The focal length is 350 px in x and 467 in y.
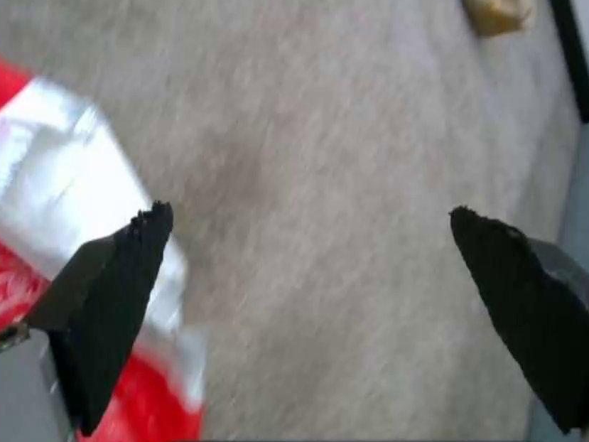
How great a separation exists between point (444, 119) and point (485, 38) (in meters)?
0.214

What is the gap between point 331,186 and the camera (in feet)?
0.832

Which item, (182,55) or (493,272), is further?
(182,55)

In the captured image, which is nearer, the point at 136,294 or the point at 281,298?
the point at 136,294

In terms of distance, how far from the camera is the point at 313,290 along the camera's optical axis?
22.7cm

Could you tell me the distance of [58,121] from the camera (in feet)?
0.458

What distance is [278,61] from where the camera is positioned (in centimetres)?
23.5

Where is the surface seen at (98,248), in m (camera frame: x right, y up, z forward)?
(-0.049, -0.005, 0.084)

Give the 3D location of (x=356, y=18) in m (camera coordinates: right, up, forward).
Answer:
(0.055, 0.135, 0.308)

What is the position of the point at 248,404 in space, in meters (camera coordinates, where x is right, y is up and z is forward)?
(-0.025, -0.074, 0.184)

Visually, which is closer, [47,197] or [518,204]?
[47,197]

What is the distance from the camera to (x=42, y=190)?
0.135 m

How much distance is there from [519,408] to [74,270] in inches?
19.09

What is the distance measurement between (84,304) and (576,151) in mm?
1019

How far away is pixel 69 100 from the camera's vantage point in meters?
0.145

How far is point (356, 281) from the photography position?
0.842 feet

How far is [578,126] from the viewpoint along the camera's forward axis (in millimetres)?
979

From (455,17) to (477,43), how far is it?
7.5 cm

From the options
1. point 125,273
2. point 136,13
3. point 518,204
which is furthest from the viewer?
point 518,204

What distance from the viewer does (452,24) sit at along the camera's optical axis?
46.4 centimetres

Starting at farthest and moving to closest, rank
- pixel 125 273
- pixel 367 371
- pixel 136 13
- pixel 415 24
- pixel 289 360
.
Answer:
pixel 415 24
pixel 367 371
pixel 289 360
pixel 136 13
pixel 125 273

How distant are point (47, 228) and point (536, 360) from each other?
169mm

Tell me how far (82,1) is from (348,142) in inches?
7.35
